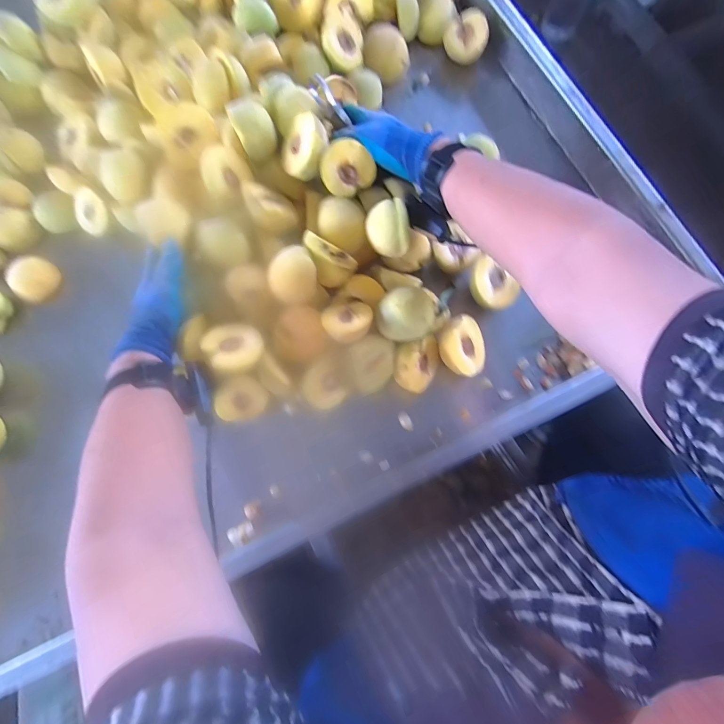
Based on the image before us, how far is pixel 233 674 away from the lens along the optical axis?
18.0 cm

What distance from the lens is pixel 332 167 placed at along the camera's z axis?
0.43 metres

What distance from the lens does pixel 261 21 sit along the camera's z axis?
0.55m

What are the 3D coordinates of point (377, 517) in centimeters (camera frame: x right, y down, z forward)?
(2.6, 25.4, 58.6)

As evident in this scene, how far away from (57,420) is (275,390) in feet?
1.07

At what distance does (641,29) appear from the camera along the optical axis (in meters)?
1.12

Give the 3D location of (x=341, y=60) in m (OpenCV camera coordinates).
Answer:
(-0.030, -0.452, 0.537)

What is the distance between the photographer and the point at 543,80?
535 millimetres

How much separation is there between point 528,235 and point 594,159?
338mm

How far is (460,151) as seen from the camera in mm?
382

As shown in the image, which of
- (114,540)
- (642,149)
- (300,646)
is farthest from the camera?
(642,149)

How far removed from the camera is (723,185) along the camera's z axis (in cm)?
99.7

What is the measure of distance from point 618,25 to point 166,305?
163.9 centimetres

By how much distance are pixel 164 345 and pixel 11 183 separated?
396 mm

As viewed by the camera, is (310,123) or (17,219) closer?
(310,123)

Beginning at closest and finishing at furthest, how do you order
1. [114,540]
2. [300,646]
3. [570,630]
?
[570,630]
[114,540]
[300,646]

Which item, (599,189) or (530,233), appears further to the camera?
(599,189)

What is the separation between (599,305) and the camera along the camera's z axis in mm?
260

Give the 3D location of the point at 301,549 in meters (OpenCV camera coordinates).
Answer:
(-0.071, 0.219, 0.419)

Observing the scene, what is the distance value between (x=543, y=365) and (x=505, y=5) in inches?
22.18

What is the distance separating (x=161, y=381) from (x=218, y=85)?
1.373 feet

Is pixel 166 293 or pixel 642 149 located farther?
pixel 642 149

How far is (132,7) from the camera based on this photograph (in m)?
0.59
